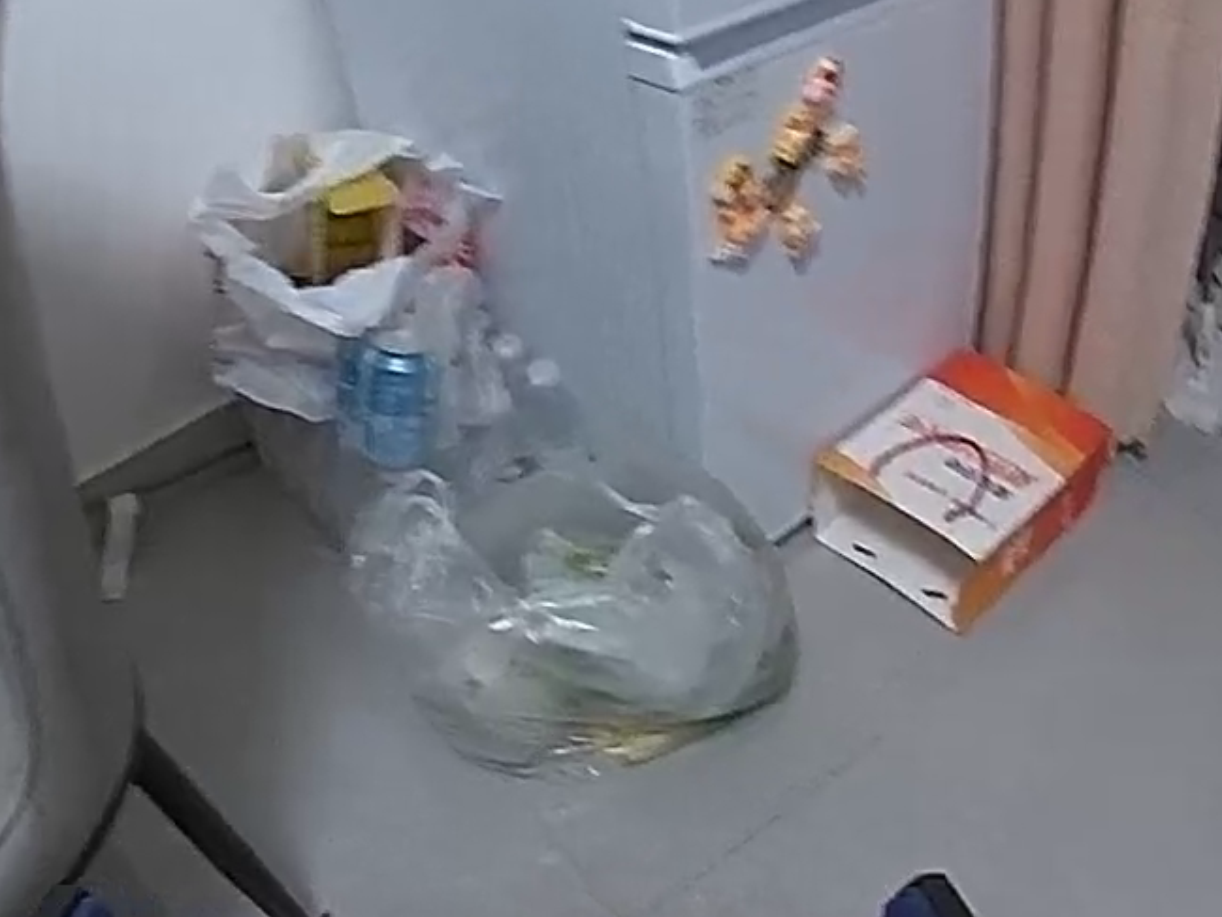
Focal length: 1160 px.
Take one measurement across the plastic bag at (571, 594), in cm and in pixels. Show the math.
True span ≈ 28.4 cm
Edge pixels: (552, 455), (595, 761)
Span in the image = sqrt((595 - 552)^2 + (761 - 455)^2) = 309 px
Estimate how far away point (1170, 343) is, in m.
1.057
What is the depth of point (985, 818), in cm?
94.7
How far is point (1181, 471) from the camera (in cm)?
118.4
